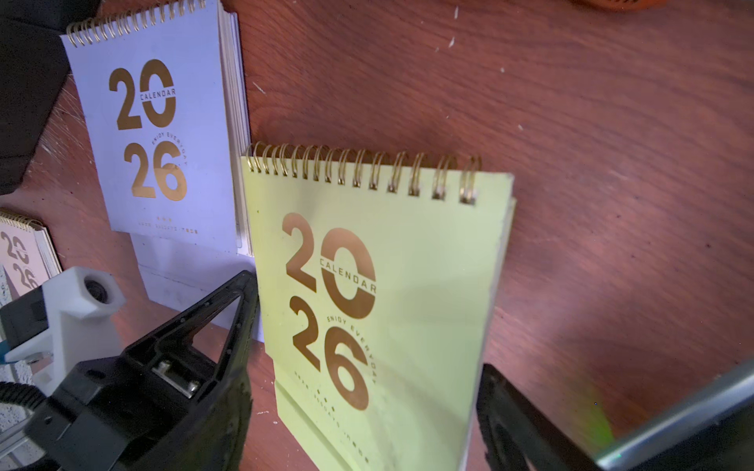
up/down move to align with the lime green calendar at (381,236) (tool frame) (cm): up by 4
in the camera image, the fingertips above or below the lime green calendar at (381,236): below
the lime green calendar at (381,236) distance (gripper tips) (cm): 5
